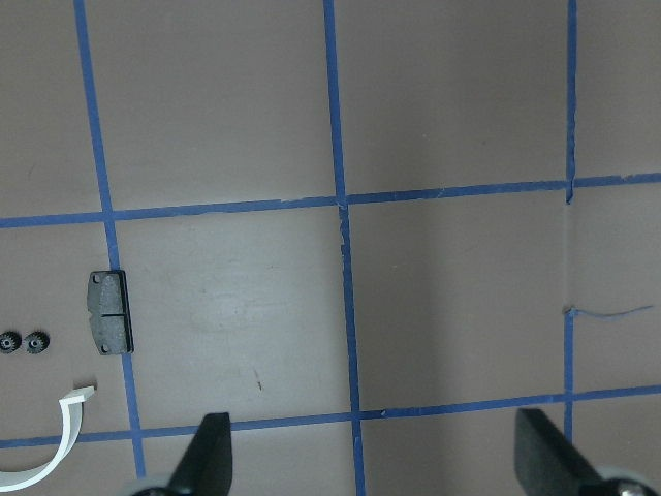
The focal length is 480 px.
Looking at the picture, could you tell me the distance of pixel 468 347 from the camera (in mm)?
528

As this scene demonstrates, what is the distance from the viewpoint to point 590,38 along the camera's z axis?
48.6 cm

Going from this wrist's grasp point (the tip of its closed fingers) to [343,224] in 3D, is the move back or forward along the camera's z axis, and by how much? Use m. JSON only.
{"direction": "forward", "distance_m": 0.342}

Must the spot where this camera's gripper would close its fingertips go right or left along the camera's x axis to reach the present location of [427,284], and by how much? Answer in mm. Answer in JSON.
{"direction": "right", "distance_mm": 88}

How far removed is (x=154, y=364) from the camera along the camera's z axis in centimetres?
51.4

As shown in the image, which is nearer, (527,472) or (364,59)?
(527,472)

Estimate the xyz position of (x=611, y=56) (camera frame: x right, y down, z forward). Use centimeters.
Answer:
(28.6, -19.9, 48.9)

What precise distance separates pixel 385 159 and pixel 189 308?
0.258 meters

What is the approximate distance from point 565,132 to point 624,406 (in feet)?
1.045

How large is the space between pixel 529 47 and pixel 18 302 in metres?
0.587

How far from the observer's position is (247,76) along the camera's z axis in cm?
47.6

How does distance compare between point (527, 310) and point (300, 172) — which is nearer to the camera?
point (300, 172)

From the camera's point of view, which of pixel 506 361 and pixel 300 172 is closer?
pixel 300 172

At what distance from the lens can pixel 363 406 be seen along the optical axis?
20.95 inches

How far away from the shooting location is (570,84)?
491 mm

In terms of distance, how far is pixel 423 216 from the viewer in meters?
0.504

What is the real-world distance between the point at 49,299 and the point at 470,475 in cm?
50.2

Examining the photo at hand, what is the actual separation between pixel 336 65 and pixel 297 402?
14.10 inches

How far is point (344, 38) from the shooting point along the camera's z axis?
475 mm

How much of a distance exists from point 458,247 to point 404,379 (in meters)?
0.157

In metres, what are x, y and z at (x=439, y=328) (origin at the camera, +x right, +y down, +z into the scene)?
(0.116, 0.085, 0.523)

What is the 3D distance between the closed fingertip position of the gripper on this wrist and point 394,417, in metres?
0.401

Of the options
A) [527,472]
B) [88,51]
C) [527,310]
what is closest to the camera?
[527,472]

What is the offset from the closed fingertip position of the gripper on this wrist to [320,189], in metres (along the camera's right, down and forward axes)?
(-0.025, -0.120, 0.335)

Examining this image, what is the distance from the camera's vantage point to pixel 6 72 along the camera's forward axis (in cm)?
46.5

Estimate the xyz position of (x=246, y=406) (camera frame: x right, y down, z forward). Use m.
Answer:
(-0.095, 0.172, 0.526)

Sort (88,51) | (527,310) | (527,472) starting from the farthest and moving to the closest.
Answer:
(527,310) > (88,51) > (527,472)
